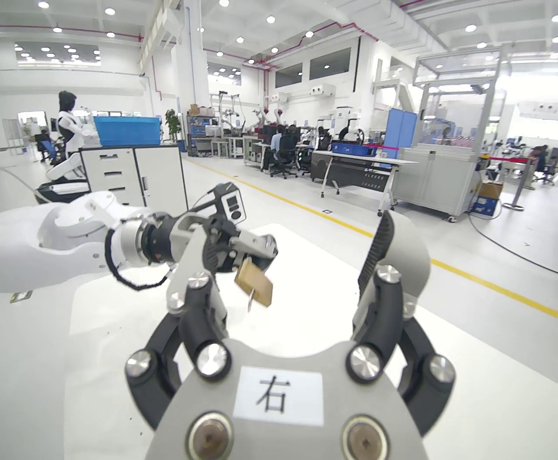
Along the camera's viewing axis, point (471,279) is 159.2 centimeters out.
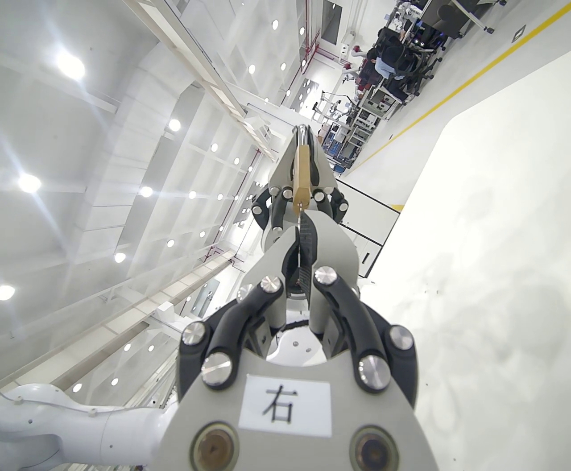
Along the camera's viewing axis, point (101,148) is 320.0 centimeters out.
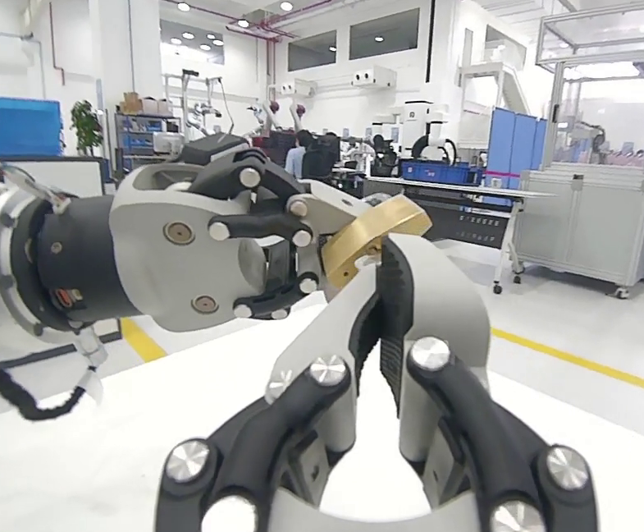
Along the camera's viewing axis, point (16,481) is 36.3 centimeters out.
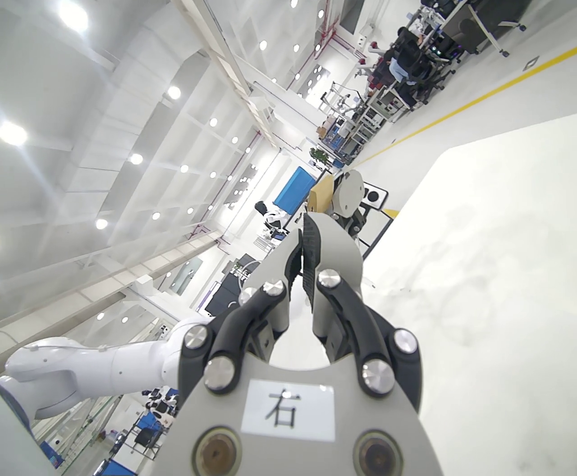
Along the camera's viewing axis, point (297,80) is 674.1 centimeters out.
